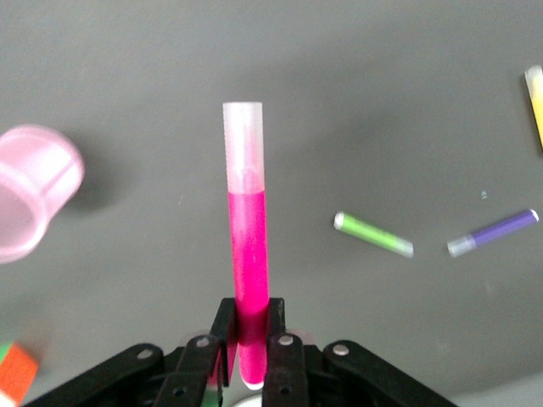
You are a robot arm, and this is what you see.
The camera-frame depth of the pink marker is 0.12m.
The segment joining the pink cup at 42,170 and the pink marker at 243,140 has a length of 0.26m.
